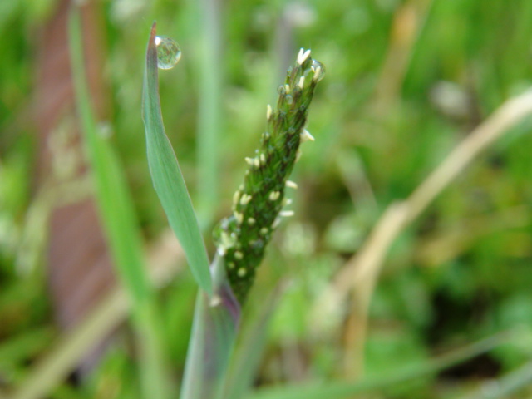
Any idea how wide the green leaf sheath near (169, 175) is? 0.003 m
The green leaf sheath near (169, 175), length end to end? 0.032 m
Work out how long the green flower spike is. 0.029 m
